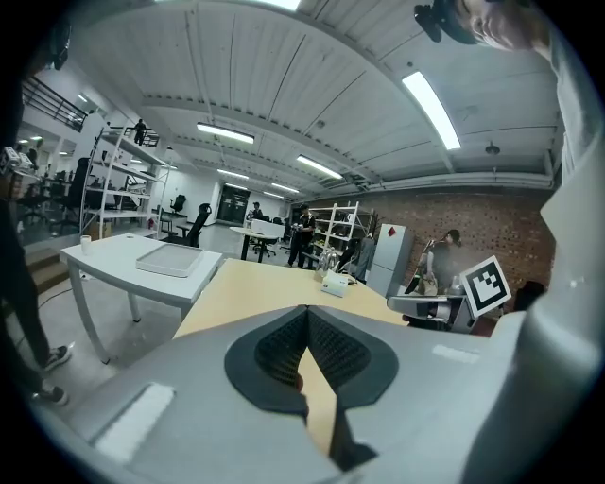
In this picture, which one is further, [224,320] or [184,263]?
[184,263]

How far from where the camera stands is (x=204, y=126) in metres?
1.906

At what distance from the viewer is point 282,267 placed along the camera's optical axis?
102.3cm

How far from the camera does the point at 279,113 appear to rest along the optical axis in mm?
1975

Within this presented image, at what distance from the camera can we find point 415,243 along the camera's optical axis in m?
2.521

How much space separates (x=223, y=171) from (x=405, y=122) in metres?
5.417

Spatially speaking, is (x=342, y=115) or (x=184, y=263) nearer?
(x=184, y=263)

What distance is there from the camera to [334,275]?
0.811 metres

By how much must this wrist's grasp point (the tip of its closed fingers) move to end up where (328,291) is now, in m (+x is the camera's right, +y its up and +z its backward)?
(0.124, -0.250, -0.649)

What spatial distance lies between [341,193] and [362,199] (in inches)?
40.37

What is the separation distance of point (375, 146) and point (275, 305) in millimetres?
3015

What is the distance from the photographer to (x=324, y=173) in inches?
167.21

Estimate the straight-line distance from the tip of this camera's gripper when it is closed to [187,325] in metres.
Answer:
0.420

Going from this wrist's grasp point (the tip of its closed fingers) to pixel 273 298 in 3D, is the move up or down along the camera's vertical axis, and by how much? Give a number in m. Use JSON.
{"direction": "down", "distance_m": 0.211}

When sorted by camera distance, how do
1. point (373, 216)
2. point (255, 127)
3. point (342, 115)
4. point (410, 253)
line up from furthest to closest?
point (373, 216) > point (410, 253) > point (255, 127) > point (342, 115)

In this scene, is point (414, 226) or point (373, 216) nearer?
point (414, 226)

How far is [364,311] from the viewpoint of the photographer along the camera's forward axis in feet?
2.023

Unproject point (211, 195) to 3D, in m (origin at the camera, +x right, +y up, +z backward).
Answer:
(-3.670, 1.655, -4.901)

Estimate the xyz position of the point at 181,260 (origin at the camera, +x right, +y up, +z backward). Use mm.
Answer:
(-625, -118, -590)

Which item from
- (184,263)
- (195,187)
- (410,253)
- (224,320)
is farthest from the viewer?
(195,187)

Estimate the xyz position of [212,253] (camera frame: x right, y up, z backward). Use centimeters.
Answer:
(-63.4, -11.4, -87.4)

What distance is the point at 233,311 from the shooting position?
1.379ft

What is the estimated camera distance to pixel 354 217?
11.160ft

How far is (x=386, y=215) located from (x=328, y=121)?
250.9 centimetres

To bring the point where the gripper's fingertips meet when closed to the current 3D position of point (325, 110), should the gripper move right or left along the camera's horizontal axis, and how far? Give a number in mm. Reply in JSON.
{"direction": "right", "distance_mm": 306}

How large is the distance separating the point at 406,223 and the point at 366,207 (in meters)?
1.350

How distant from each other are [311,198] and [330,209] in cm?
142.6
